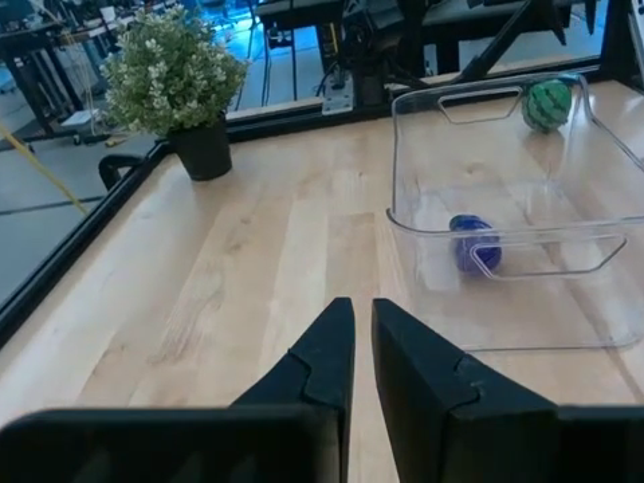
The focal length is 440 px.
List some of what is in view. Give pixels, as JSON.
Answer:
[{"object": "tupperware", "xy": [548, 103]}]

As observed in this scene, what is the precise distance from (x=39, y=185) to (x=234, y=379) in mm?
3832

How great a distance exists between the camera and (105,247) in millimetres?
519

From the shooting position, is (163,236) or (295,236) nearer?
(295,236)

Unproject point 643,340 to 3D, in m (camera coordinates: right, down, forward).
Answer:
(0.209, 0.064, 0.277)

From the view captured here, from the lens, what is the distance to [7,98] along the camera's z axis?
4715mm

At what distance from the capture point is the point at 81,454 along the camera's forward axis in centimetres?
3.6

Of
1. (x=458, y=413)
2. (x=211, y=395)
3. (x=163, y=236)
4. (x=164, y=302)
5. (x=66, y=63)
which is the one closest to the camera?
(x=458, y=413)

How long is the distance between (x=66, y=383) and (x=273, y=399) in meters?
0.357

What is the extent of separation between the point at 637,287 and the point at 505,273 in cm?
8.0

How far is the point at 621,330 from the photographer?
27.1cm

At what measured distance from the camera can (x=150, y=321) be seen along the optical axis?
0.389 metres

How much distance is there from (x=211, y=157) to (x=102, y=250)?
7.35 inches

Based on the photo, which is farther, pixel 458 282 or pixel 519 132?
pixel 519 132

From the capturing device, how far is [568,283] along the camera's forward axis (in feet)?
0.813

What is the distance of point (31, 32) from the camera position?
12.209 feet

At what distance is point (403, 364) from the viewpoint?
0.254ft

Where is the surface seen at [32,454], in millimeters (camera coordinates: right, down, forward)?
(-24, 18, 36)
